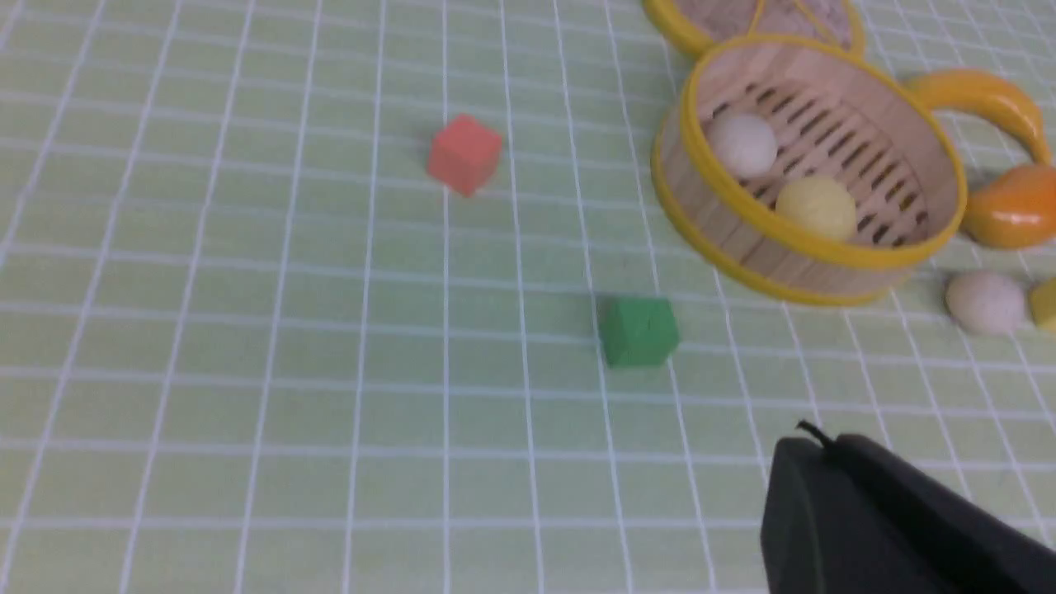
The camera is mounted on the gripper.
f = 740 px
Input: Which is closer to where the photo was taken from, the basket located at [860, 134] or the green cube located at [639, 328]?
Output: The green cube.
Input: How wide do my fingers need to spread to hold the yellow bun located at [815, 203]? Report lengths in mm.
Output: 55 mm.
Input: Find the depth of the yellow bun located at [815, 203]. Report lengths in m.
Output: 0.515 m.
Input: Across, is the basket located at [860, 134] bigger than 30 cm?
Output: No.
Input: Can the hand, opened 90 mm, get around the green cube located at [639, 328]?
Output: Yes.
